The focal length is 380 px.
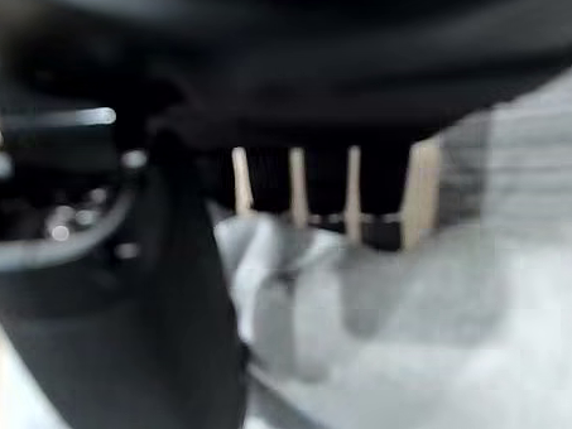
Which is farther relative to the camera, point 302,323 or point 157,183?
point 302,323

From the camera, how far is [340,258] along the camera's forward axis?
147 millimetres

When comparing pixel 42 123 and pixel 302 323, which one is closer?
pixel 42 123

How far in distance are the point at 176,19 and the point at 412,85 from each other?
38mm

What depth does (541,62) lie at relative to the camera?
6.1 cm

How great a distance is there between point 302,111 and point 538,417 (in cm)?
11.6

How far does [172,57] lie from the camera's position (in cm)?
5.5

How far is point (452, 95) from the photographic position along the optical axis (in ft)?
0.218

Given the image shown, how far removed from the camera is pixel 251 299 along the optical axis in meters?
0.144

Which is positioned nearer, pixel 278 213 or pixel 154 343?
pixel 154 343

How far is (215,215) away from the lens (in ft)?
0.453

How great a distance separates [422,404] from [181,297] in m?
0.094

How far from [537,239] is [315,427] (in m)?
0.110

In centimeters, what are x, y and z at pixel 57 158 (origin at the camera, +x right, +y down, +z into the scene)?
(-3.7, -0.9, 6.6)

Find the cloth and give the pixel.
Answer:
(482, 384)

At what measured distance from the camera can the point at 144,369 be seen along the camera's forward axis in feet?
0.251

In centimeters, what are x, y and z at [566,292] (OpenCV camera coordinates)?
(9.8, 2.7, 12.6)

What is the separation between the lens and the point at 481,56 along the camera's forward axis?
0.191 ft
